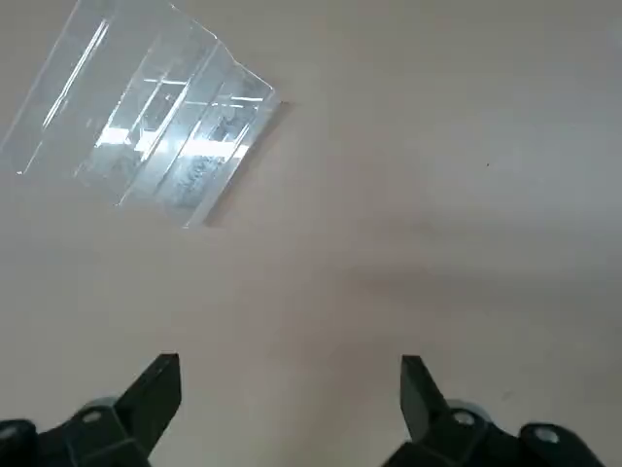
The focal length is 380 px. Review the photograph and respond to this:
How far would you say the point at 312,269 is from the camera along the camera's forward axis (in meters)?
0.625

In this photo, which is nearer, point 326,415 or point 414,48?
point 414,48

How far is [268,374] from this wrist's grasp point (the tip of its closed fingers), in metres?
0.535

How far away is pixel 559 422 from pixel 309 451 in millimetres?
442

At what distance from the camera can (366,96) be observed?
0.584 metres

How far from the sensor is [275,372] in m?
0.653

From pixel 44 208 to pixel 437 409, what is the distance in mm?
709

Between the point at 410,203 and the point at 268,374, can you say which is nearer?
the point at 410,203

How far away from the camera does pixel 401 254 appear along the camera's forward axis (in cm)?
61.9

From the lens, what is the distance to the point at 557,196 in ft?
1.970

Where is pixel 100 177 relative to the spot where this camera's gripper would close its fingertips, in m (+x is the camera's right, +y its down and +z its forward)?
(-0.267, -0.130, 0.329)

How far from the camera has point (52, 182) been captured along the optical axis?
61.2 cm

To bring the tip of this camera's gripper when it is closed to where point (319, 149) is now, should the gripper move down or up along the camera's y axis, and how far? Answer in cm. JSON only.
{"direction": "up", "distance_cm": 19.2}

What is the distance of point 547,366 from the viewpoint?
2.104 feet

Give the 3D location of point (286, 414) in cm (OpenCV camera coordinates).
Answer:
(-4.7, 31.1, 66.4)

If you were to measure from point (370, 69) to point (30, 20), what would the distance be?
1.720 feet

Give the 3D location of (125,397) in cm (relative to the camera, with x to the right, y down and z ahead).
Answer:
(-5.4, 4.6, 10.8)

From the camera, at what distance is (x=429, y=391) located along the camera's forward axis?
0.111m

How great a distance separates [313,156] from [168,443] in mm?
570

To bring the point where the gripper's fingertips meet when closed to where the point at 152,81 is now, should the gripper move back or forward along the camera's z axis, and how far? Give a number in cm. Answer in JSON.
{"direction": "forward", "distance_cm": 32.2}

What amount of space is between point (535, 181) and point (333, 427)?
21.14 inches

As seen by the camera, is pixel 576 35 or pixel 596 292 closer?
pixel 576 35

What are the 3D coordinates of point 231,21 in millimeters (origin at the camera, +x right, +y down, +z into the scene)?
(-123, -331, 571)

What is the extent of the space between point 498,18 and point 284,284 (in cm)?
52.7

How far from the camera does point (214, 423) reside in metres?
0.669
